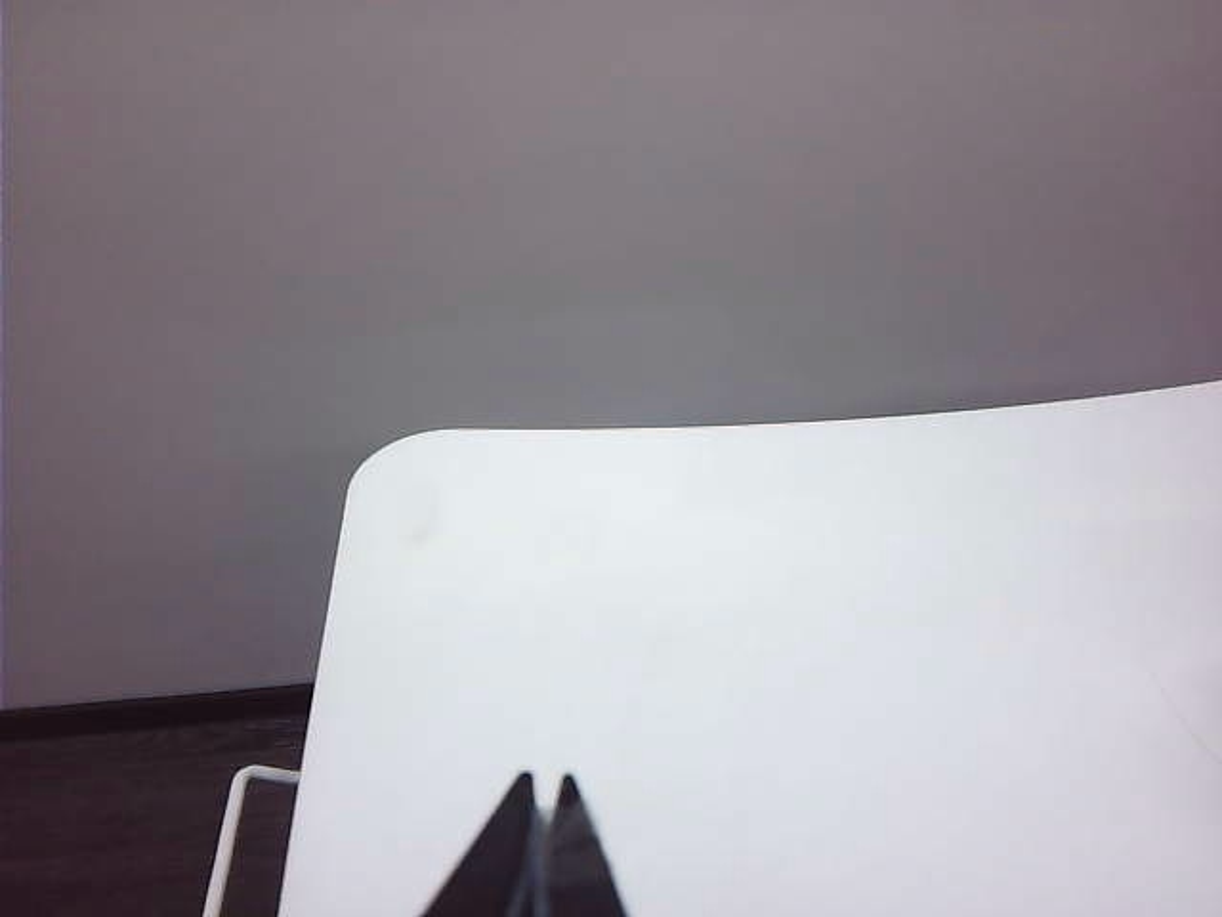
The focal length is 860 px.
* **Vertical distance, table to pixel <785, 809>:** 0.0 inches.
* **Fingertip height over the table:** 7.7 inches.
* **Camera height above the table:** 11.1 inches.
